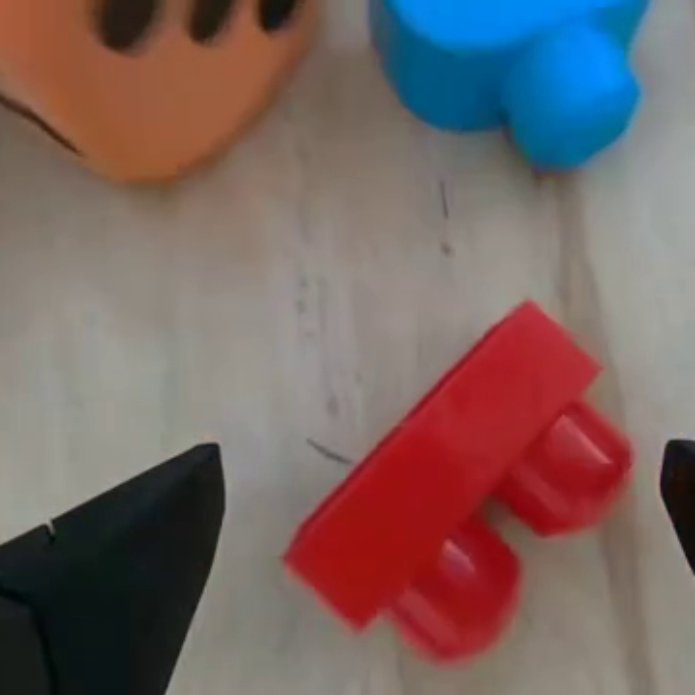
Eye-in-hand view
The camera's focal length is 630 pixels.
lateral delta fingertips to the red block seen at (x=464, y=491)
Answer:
0.005 meters to the right
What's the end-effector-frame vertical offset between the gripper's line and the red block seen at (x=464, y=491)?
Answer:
0.006 meters down
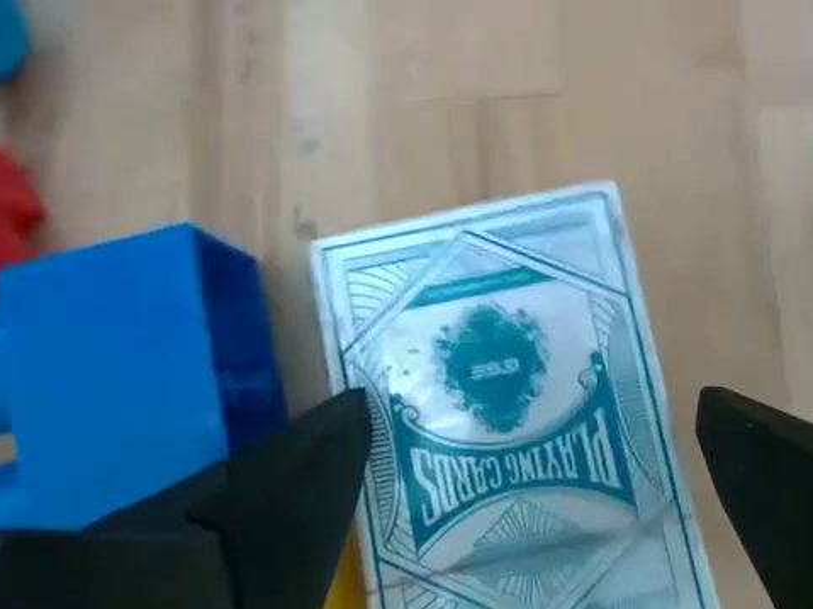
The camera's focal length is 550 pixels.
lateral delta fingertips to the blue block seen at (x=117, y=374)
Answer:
0.070 meters to the left
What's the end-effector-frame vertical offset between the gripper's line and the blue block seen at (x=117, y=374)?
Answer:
0.015 meters up
